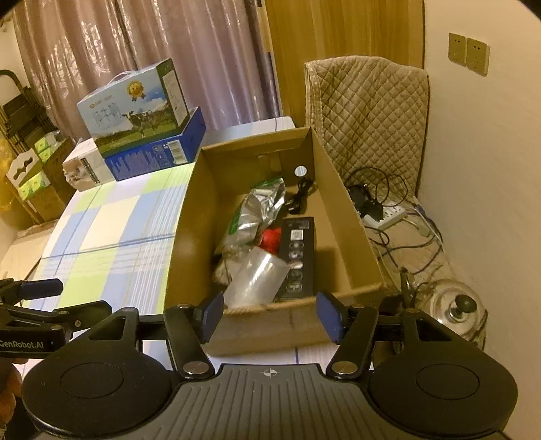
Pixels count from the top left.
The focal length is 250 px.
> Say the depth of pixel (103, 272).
448 mm
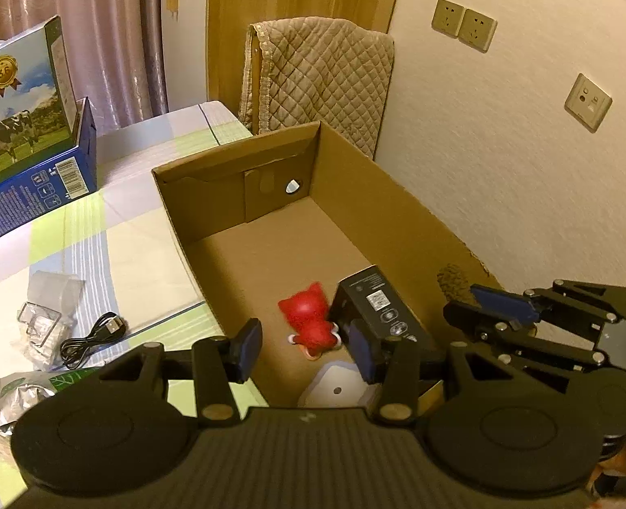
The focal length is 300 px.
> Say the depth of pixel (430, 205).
817 mm
